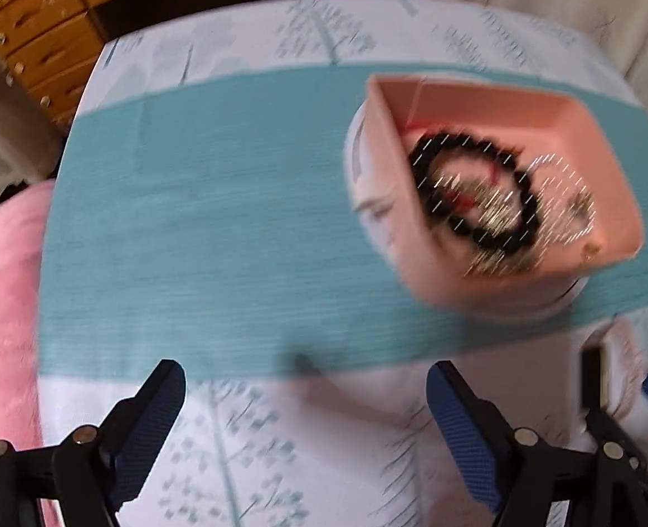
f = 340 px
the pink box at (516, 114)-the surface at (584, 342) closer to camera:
the surface at (584, 342)
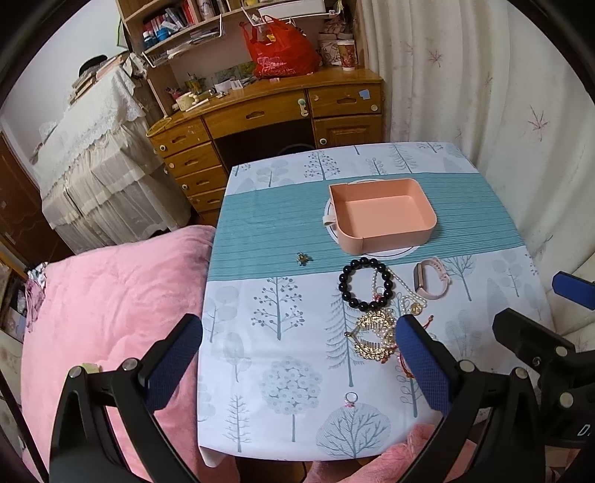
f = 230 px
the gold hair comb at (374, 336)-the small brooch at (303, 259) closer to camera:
the gold hair comb
